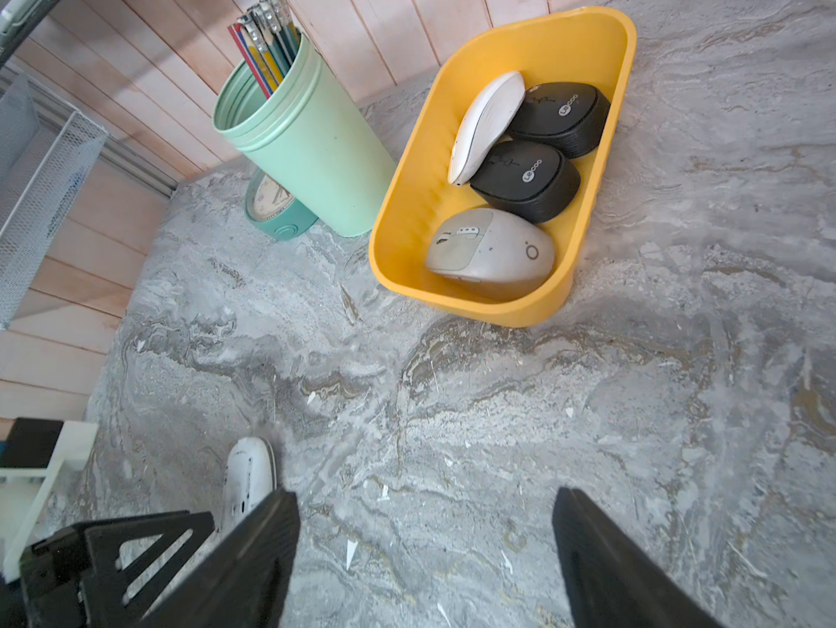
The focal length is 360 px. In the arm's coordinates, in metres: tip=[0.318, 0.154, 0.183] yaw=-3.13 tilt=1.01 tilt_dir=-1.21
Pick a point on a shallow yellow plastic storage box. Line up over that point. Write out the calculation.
Shallow yellow plastic storage box: at (524, 315)
Where the gripper would land: (555, 500)
Error right in the picture ~ 0.003 m
Error up in the picture ~ 0.103 m
Picture right, in the arm's axes = (cos(yaw), sin(yaw)) = (cos(-3.13), sin(-3.13)) = (-1.000, -0.012)
Picture up, in the arm's axes = (-sin(yaw), cos(yaw)) = (0.012, -1.000)
Move = error right * picture right + error up * picture up = 0.003 * (-1.000, -0.012) + 0.103 * (0.012, -1.000) = (-0.002, -0.103) m
Target = tip + move = (0.318, 0.154) + (-0.002, -0.103) = (0.316, 0.051) m
Length of the move = sqrt((-0.002)**2 + (-0.103)**2) = 0.103 m
Lined up before the move (within 0.02 m)? 0.103 >= 0.02, so no
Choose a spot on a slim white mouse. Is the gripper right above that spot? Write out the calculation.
Slim white mouse: at (483, 127)
Where the gripper would land: (555, 500)
Error right in the picture ~ -0.013 m
Error up in the picture ~ 0.271 m
Picture right, in the arm's axes = (cos(yaw), sin(yaw)) = (cos(-3.13), sin(-3.13)) = (-1.000, -0.012)
Picture up, in the arm's axes = (-sin(yaw), cos(yaw)) = (0.012, -1.000)
Move = error right * picture right + error up * picture up = -0.013 * (-1.000, -0.012) + 0.271 * (0.012, -1.000) = (0.016, -0.271) m
Target = tip + move = (0.318, 0.154) + (0.016, -0.271) = (0.334, -0.117) m
Length of the move = sqrt(0.016**2 + (-0.271)**2) = 0.271 m
Lined up (within 0.02 m)? 0.271 >= 0.02, so no
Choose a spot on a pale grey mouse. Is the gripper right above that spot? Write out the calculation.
Pale grey mouse: at (491, 251)
Where the gripper would land: (555, 500)
Error right in the picture ~ -0.017 m
Error up in the picture ~ 0.156 m
Picture right, in the arm's axes = (cos(yaw), sin(yaw)) = (cos(-3.13), sin(-3.13)) = (-1.000, -0.012)
Picture up, in the arm's axes = (-sin(yaw), cos(yaw)) = (0.012, -1.000)
Move = error right * picture right + error up * picture up = -0.017 * (-1.000, -0.012) + 0.156 * (0.012, -1.000) = (0.019, -0.156) m
Target = tip + move = (0.318, 0.154) + (0.019, -0.156) = (0.337, -0.002) m
Length of the move = sqrt(0.019**2 + (-0.156)**2) = 0.157 m
Lined up (within 0.02 m)? 0.157 >= 0.02, so no
